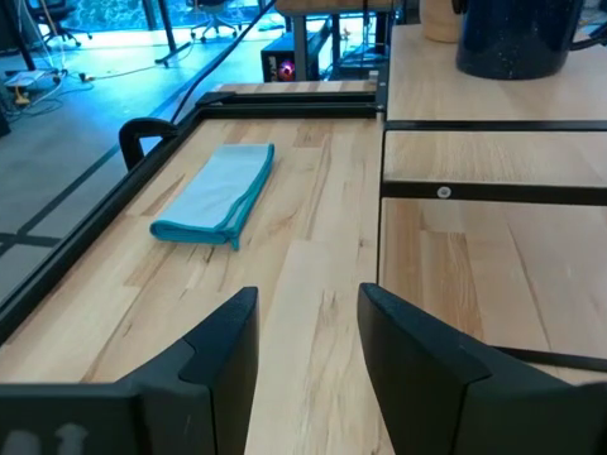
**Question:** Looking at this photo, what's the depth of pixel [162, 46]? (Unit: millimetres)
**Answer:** About 4607 millimetres

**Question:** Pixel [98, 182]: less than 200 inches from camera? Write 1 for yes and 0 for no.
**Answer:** 1

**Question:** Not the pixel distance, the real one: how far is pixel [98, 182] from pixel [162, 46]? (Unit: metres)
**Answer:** About 3.031 metres

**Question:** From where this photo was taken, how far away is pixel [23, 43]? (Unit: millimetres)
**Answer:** About 3865 millimetres

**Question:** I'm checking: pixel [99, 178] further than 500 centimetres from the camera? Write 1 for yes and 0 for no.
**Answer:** 0

